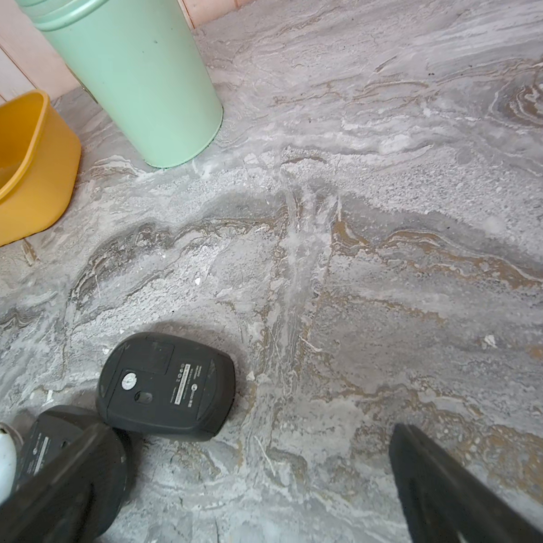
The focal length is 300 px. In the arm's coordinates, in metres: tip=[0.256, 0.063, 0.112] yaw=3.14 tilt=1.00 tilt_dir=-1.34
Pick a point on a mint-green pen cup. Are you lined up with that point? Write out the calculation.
Mint-green pen cup: pixel (125, 46)
Spot straight below the gripper: (316, 442)
Gap right in the picture ≈ -0.103 m
Gap up in the picture ≈ 0.252 m
Picture right, in the arm's axes = (cos(yaw), sin(yaw)) = (cos(3.14), sin(3.14)) = (-1.000, 0.002)
Picture up, in the arm's axes = (-sin(yaw), cos(yaw)) = (-0.002, -1.000)
Move = gap right × picture right + gap up × picture up = -0.103 × (-1.000, 0.002) + 0.252 × (-0.002, -1.000) = (0.102, -0.252) m
Target = tip + move = (0.256, 0.063) + (0.102, -0.252) = (0.358, -0.189) m
Distance to move = √(0.102² + (-0.252)²) = 0.272 m
Lined up (within 0.02 m)? 0.272 ≥ 0.02, so no
